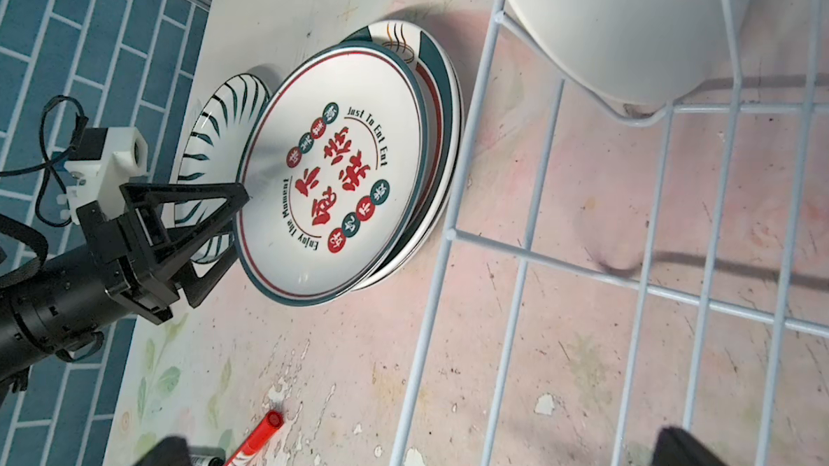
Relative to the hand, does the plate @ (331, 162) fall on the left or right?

left

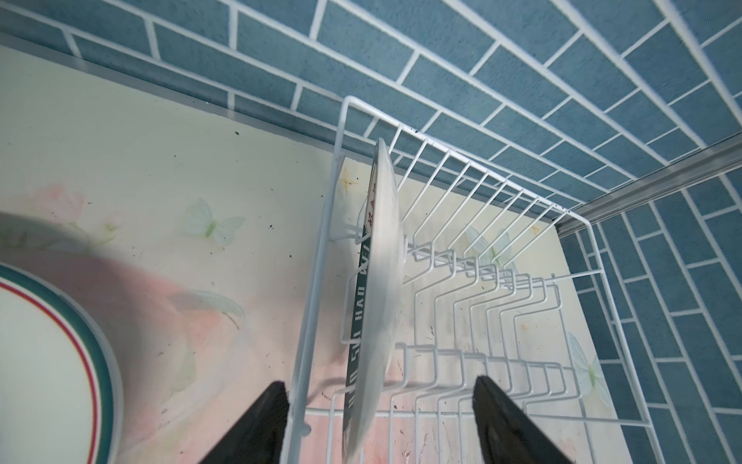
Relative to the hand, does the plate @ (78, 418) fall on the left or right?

left

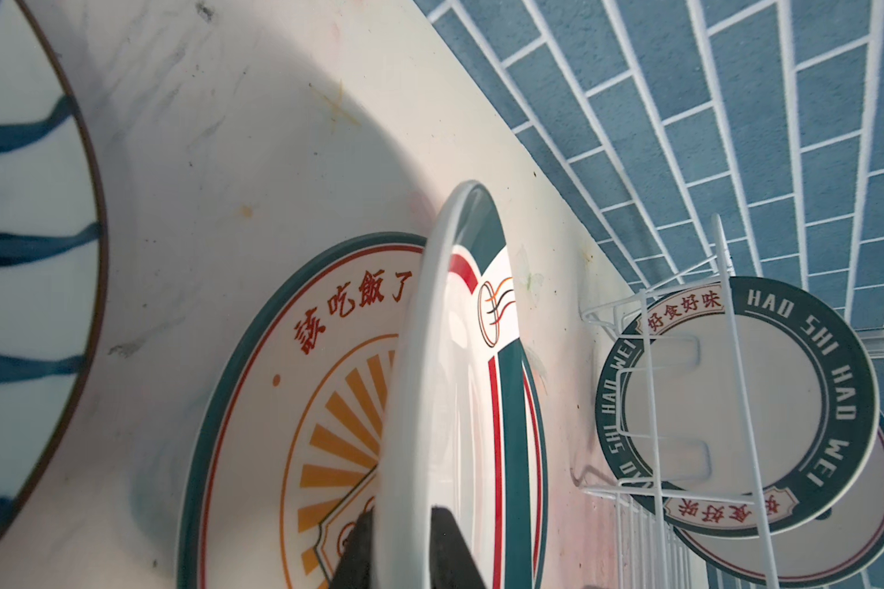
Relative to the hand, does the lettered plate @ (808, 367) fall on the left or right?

right

